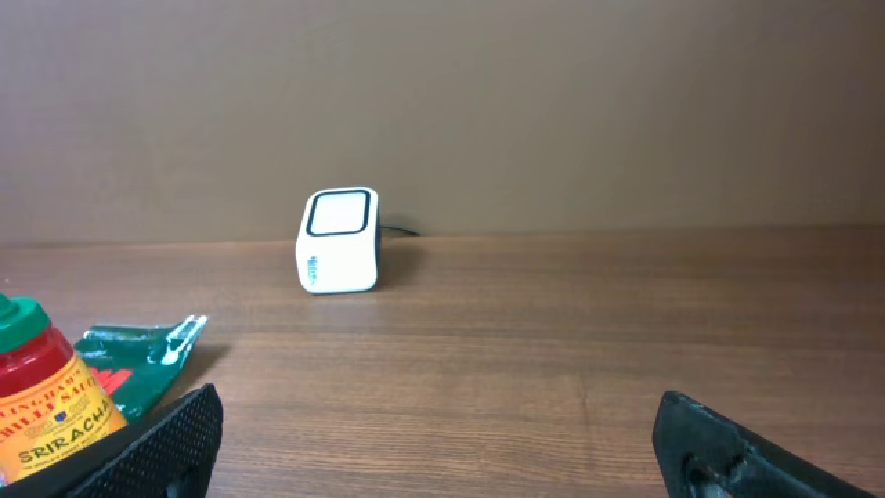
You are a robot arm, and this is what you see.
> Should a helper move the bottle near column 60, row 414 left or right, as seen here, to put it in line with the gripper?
right
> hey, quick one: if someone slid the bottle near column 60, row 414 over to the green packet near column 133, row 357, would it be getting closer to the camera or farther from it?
farther
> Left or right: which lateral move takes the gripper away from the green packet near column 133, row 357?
right
